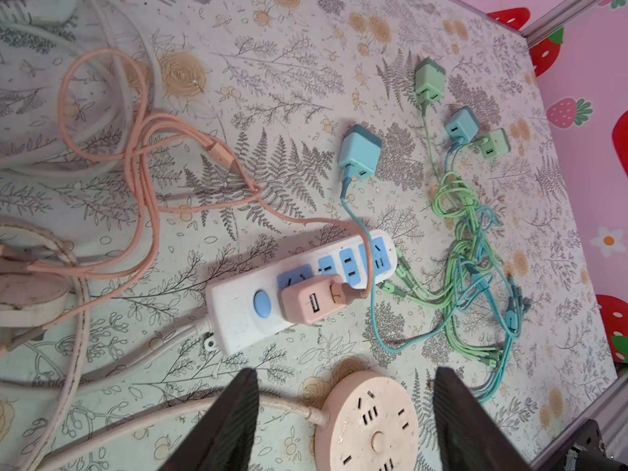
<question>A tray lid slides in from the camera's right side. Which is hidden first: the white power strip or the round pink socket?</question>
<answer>The round pink socket</answer>
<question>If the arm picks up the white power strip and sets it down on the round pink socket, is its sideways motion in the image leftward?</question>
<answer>No</answer>
